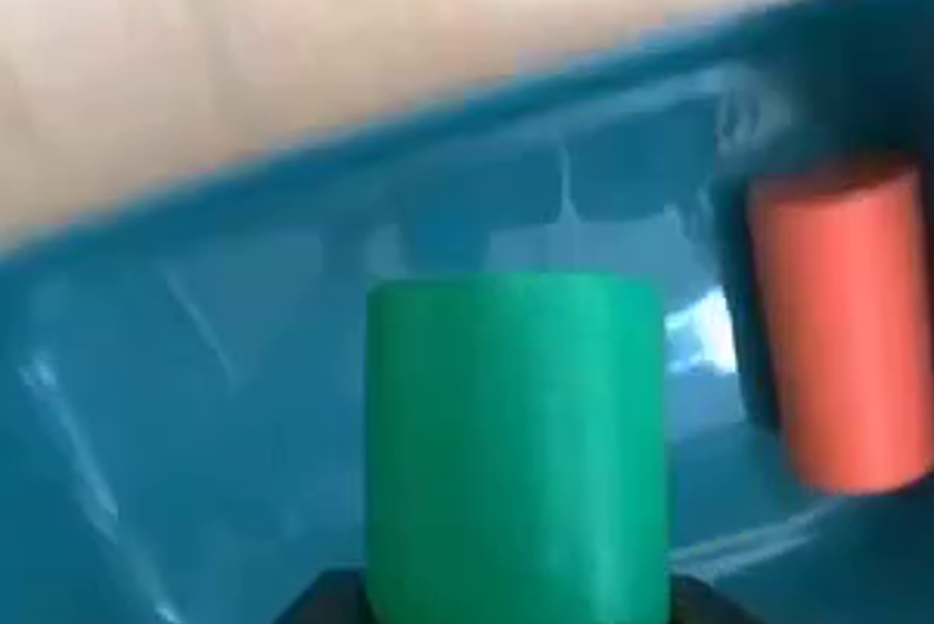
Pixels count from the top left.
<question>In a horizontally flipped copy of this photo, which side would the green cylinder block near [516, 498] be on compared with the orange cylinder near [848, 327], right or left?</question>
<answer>Right.</answer>
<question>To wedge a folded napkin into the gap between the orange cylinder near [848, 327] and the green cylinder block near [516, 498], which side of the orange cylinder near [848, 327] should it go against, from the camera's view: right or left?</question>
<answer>Left.</answer>
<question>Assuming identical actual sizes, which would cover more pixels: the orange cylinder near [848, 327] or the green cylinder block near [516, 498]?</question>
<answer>The green cylinder block.</answer>
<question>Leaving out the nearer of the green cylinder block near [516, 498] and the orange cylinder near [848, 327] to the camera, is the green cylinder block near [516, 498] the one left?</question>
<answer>No.</answer>
